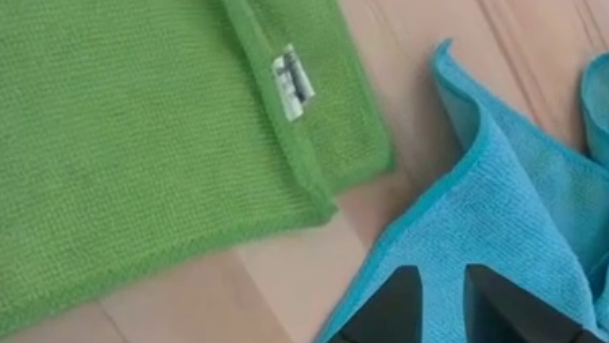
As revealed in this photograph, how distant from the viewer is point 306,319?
0.197m

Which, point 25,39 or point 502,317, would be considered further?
point 25,39

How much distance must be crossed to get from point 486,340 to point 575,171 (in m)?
0.188

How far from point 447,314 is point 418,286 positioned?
0.130 metres

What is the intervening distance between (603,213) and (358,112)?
13.2cm

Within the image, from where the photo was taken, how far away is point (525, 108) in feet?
0.804

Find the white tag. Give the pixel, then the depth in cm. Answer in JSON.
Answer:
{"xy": [289, 82], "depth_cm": 20.6}

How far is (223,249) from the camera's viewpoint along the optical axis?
0.626 ft

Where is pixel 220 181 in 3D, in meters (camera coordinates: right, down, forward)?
(-0.029, 0.004, 0.193)

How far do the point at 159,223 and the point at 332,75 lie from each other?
86 millimetres

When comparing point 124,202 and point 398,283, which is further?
point 124,202

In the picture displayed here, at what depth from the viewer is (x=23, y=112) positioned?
17.5 cm

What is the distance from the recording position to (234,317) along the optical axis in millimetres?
189

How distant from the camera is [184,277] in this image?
0.186 meters

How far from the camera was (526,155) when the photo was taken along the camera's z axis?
235 mm

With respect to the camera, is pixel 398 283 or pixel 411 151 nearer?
pixel 398 283

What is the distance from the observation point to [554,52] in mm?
256

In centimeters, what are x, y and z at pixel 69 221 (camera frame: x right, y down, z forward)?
(-7.2, 1.6, 17.6)
